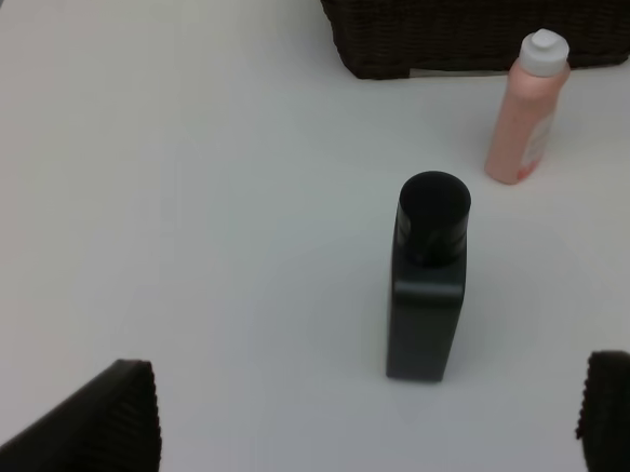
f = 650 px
- Gripper vs the dark brown basket @ (404, 12) in the camera picture: move up or move down to point straight at it?
- I'd say up.
- How far do the fingertips need to slide left or right to match up with the pink bottle (inches)?
- Best guess: 4.2 inches right.
- Which way should I jog the tool to line it up with the dark brown basket @ (404, 12), left or right?
- Going by the photo, right.
